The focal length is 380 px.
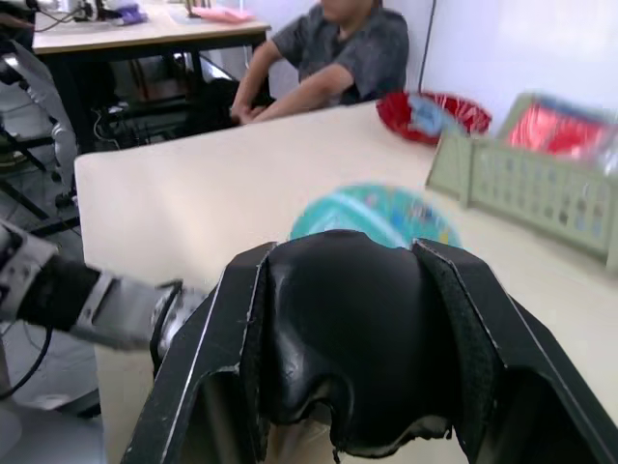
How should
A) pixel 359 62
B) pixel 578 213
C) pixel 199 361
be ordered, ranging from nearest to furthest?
pixel 199 361, pixel 578 213, pixel 359 62

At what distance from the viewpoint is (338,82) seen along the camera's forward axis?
111.8 cm

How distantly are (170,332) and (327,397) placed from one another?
281 mm

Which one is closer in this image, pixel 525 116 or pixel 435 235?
pixel 435 235

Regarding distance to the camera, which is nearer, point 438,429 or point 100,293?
point 438,429

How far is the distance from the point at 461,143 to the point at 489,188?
80 millimetres

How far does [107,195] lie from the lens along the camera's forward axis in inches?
24.16

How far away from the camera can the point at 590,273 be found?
484 millimetres

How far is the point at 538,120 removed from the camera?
655mm

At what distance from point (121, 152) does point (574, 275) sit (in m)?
0.80

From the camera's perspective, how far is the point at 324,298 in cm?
7.0

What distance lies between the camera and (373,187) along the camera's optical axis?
0.35m

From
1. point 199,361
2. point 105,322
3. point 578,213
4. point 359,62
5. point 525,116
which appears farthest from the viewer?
point 359,62

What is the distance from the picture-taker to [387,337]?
0.219 ft

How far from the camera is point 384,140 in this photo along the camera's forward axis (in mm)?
794

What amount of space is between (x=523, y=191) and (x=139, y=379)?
0.54 meters

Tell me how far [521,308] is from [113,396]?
0.38m

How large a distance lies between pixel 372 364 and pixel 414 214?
0.891 feet

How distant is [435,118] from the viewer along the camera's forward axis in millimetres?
795

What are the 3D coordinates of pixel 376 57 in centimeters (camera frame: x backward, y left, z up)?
(-112.4, -19.5, 51.5)

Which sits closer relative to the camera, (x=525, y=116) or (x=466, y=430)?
(x=466, y=430)

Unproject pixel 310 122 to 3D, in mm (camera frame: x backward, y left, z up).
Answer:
(-869, 2, 246)

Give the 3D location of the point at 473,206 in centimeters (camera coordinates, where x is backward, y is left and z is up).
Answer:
(-59.7, -25.9, 3.6)
